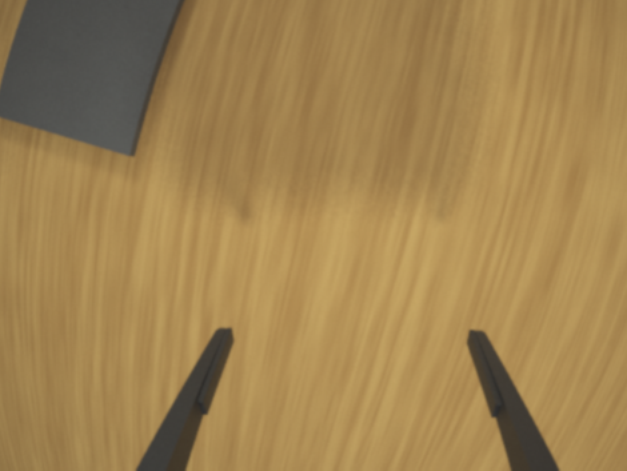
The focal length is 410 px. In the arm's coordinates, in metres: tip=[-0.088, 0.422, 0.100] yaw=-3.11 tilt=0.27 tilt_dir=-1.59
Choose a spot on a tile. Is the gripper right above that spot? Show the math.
Tile: at (88, 63)
Spot straight below the gripper: (349, 286)
Gap right in the image ~ -0.103 m
Gap up in the image ~ 0.088 m
Image right, in the arm's axes = (cos(yaw), sin(yaw)) = (cos(-3.11), sin(-3.11)) = (-1.000, -0.032)
Image up, in the arm's axes = (-sin(yaw), cos(yaw)) = (0.032, -1.000)
Move = gap right * image right + gap up * image up = -0.103 * (-1.000, -0.032) + 0.088 * (0.032, -1.000) = (0.106, -0.085) m
Goal = tip + move = (-0.088, 0.422) + (0.106, -0.085) = (0.018, 0.337) m
Distance to move = sqrt(0.106**2 + (-0.085)**2) = 0.136 m
Lined up (within 0.02 m)? 0.136 >= 0.02, so no
